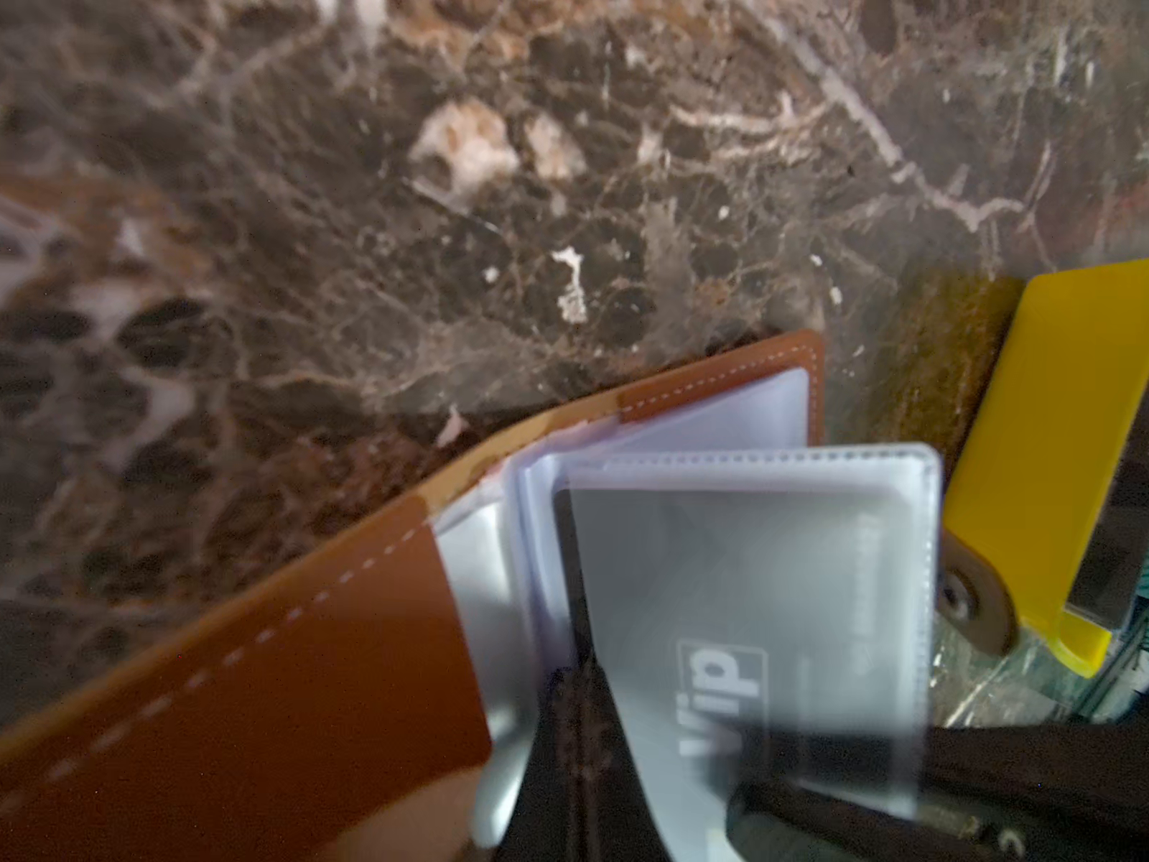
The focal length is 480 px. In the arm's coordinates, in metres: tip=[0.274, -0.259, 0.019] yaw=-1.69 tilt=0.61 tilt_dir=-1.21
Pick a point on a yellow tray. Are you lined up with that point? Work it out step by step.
Yellow tray: at (1064, 417)
Going straight down, the gripper lands at: (553, 673)
Error right in the image ≈ 0.175 m
Error up in the image ≈ 0.037 m
Image right, in the arm's axes = (cos(yaw), sin(yaw)) = (cos(-1.69), sin(-1.69)) = (-0.119, -0.993)
Image up, in the arm's axes = (-sin(yaw), cos(yaw)) = (0.993, -0.119)
Move = error right · image right + error up · image up = 0.175 · (-0.119, -0.993) + 0.037 · (0.993, -0.119) = (0.016, -0.178) m
Target = tip + move = (0.274, -0.259) + (0.016, -0.178) = (0.290, -0.437) m
Distance to move = √(0.016² + (-0.178)²) = 0.179 m
Lined up (within 0.02 m)? 0.179 ≥ 0.02, so no
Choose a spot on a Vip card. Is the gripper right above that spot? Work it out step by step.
Vip card: at (721, 672)
Going straight down, the gripper lands at: (553, 673)
Error right in the image ≈ 0.020 m
Error up in the image ≈ 0.009 m
Image right, in the arm's axes = (cos(yaw), sin(yaw)) = (cos(-1.69), sin(-1.69)) = (-0.119, -0.993)
Image up, in the arm's axes = (-sin(yaw), cos(yaw)) = (0.993, -0.119)
Move = error right · image right + error up · image up = 0.020 · (-0.119, -0.993) + 0.009 · (0.993, -0.119) = (0.007, -0.021) m
Target = tip + move = (0.274, -0.259) + (0.007, -0.021) = (0.281, -0.280) m
Distance to move = √(0.007² + (-0.021)²) = 0.022 m
Lined up (within 0.02 m)? 0.022 ≥ 0.02, so no
